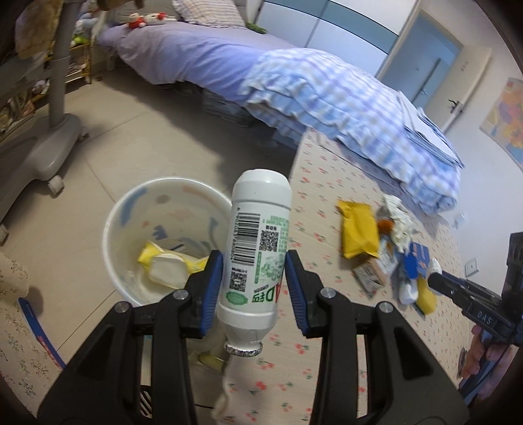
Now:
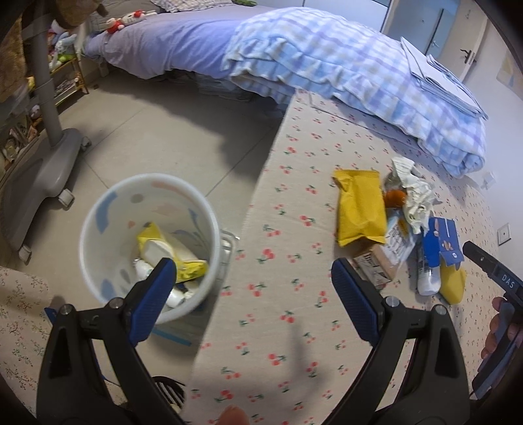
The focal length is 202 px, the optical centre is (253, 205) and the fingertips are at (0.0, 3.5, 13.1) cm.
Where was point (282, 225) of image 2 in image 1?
[301, 239]
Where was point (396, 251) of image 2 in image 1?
[386, 264]
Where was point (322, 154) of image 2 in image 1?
[328, 186]
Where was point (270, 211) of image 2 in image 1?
[293, 227]
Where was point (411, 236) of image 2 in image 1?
[395, 256]
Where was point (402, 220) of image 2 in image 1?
[389, 243]
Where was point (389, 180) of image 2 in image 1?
[380, 213]
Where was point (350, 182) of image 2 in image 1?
[350, 211]
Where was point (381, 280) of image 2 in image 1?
[374, 287]
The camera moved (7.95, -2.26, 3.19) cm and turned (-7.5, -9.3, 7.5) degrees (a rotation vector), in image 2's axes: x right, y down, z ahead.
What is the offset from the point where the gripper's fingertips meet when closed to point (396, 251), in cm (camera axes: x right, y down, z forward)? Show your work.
Same point in image 1: (386, 264)
Lens distortion: too large to triangulate
Depth ≈ 18.1 cm
Right of the camera ≈ 16.1 cm
Down from the camera ≈ 5.1 cm
Offset = (right, down, depth) − fingertips = (16.1, 5.1, 18.1) − (0.0, 3.5, 13.1) = (16.1, 1.6, 5.0) cm
Would closing now pinch that exact spot? no
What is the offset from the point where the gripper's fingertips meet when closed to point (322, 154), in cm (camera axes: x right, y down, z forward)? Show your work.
Same point in image 1: (328, 186)
Lens distortion: small
With the camera's turn undone = (328, 186) rotated by (7.5, 9.3, -7.5) degrees = (365, 143)
Parallax in x = 365 − 322 = 43 px
Pixels from centre = 365 − 253 = 112 px
Depth = (focal length × move right − pixels from centre × move ahead) ÷ parallax = (202 × 7.95 − 112 × 3.19) ÷ 43 = (1605.9 − 357.28) ÷ 43 = 1248.62 ÷ 43 = 29.0 cm
Right of the camera ≈ 10.6 cm
Down from the camera ≈ -8.0 cm
Offset = (right, down, depth) − fingertips = (10.6, -8.0, 29.0) − (0.0, 3.5, 13.1) = (10.6, -11.5, 15.9) cm
Would closing now pinch that exact spot? no
